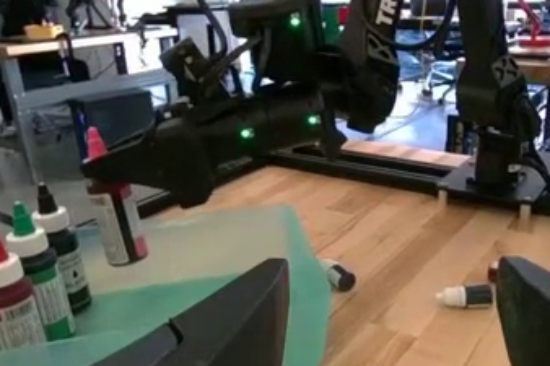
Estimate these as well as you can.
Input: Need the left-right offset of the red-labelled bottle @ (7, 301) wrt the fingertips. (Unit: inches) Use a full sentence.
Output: Seen from the wrist camera, the red-labelled bottle @ (7, 301) is offset from the fingertips by 9.6 inches left.
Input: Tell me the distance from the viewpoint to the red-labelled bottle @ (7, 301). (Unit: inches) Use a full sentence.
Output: The range from the camera to the red-labelled bottle @ (7, 301) is 14.1 inches.
